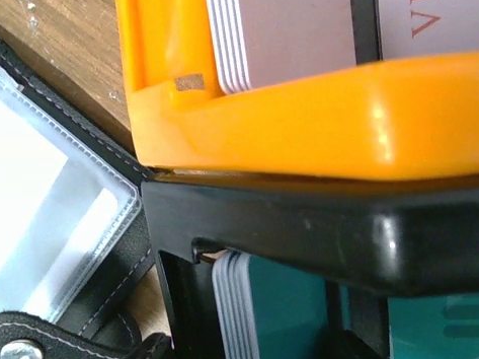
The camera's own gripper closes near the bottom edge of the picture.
| the black card holder near (94,316) along-axis offset from the fingertips | 2.4 cm |
| lateral correction for the black card holder near (94,316) | left 4.8 cm |
